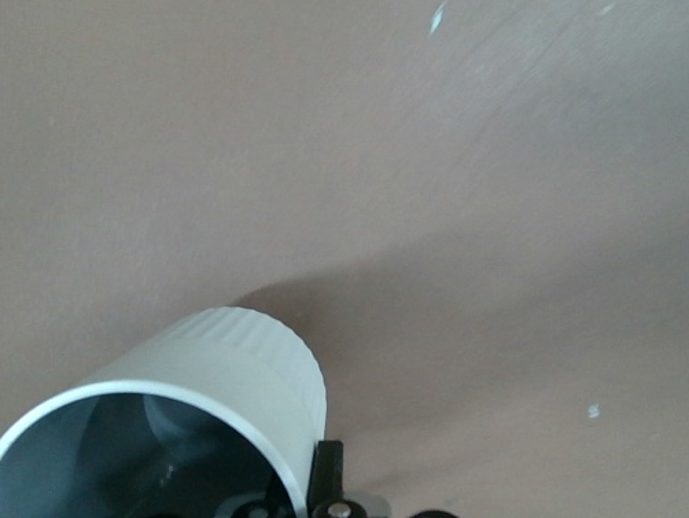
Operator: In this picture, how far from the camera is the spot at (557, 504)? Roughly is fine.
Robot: Maybe 9 inches.
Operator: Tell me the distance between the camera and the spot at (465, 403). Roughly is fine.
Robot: About 9 inches.
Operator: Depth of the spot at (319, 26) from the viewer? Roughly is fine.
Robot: About 8 inches from the camera.
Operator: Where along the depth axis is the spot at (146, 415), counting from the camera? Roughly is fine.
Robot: Its depth is about 8 inches.
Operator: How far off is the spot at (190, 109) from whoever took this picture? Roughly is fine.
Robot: Somewhere near 9 inches.
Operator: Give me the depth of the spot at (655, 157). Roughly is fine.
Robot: Roughly 8 inches from the viewpoint.
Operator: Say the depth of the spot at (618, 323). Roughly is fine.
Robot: Its depth is about 9 inches.
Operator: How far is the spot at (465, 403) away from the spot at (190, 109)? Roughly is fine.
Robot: Approximately 7 inches.
